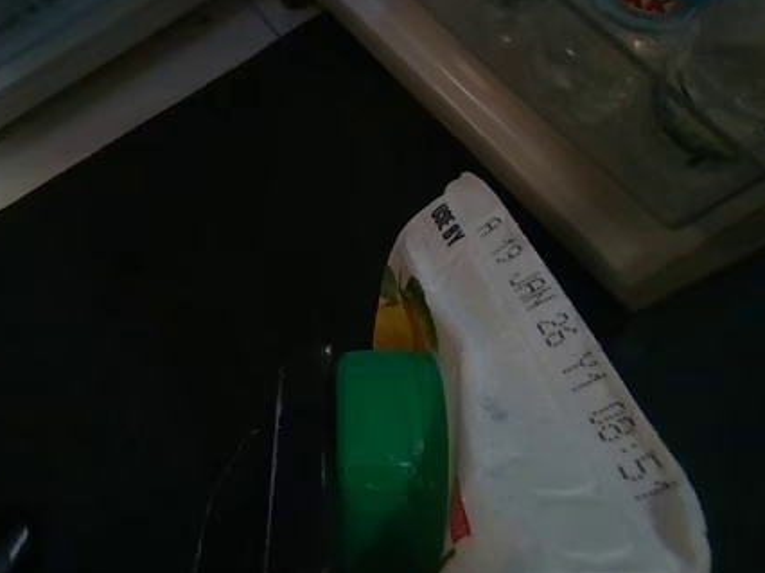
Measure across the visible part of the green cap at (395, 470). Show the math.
Actual size ≈ 1.2 cm
Edge pixels: (338, 470), (448, 470)
Size in the image = 448 − 338 = 110 px
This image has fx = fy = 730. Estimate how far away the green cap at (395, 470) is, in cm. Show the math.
Depth = focal length × actual size / size in the image = 730 × 1.2 / 110 = 8.0 cm
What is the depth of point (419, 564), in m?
0.08
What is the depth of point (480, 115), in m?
0.69
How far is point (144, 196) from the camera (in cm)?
75.8
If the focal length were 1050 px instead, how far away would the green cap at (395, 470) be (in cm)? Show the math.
Depth = focal length × actual size / size in the image = 1050 × 1.2 / 110 = 11.5 cm
